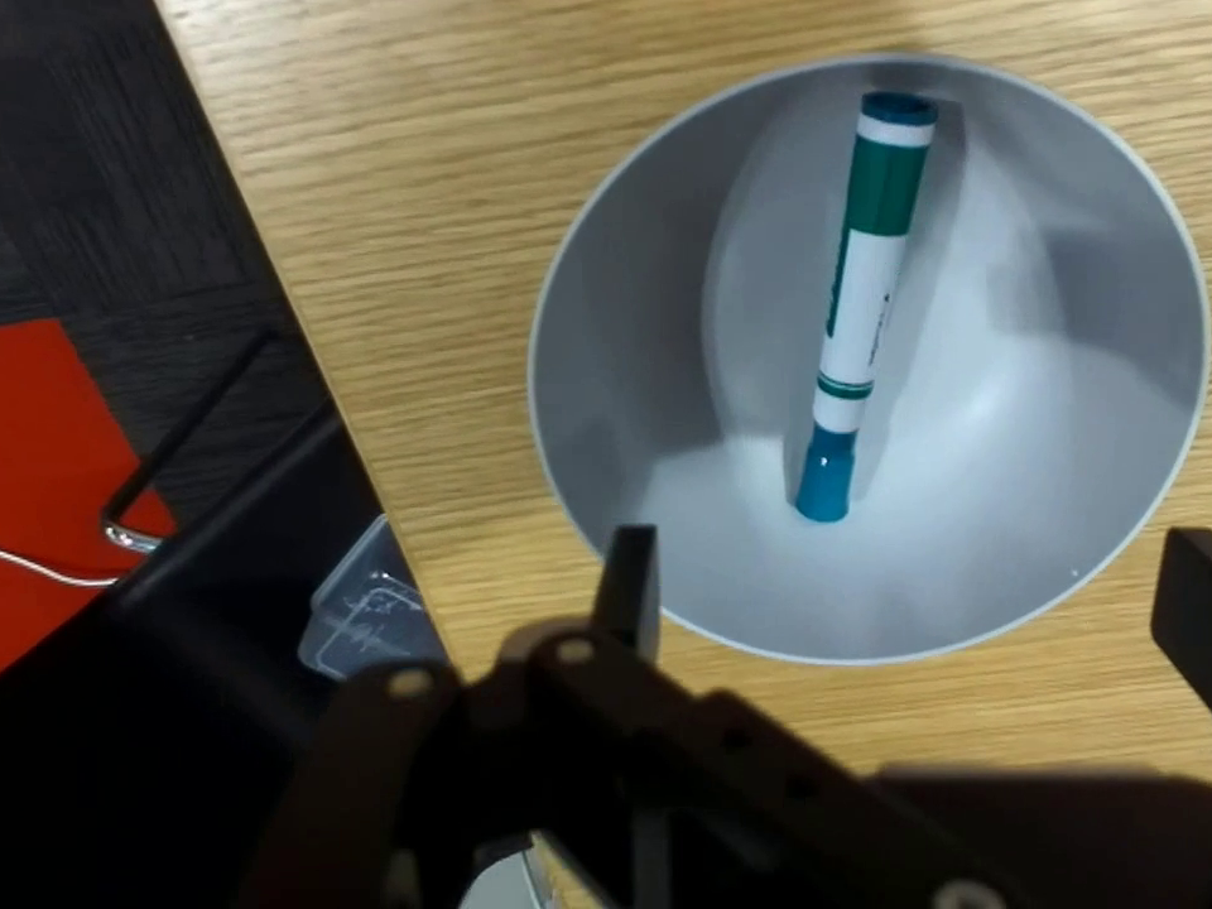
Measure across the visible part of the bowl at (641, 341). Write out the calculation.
True size ≈ 16.8 cm
Opposite edges: (531, 409), (1207, 312)
Size in pixels = √((1207 - 531)² + (409 - 312)²) = 683 px
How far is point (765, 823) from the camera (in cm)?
8.0
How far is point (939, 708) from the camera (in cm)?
38.3
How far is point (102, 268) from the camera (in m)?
1.051
